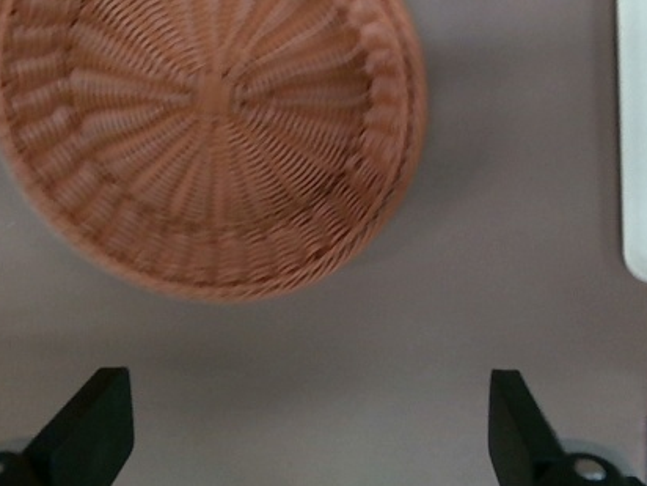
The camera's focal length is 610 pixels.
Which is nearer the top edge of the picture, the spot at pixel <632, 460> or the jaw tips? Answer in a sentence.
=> The jaw tips are closer to the top edge than the spot at pixel <632, 460>.
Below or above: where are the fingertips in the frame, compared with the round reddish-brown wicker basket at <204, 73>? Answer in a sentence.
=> The fingertips appear below the round reddish-brown wicker basket at <204, 73> in the frame.
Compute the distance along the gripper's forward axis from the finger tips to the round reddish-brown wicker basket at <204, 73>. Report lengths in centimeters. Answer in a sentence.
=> The forward offset of the round reddish-brown wicker basket at <204, 73> from the gripper's fingertips along the tool axis is 29.4 cm.
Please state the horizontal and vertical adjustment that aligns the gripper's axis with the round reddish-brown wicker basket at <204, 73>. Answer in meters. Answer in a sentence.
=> Aligning the claw with the round reddish-brown wicker basket at <204, 73> in the gripper's frame takes 0.099 m to the left and 0.084 m up.
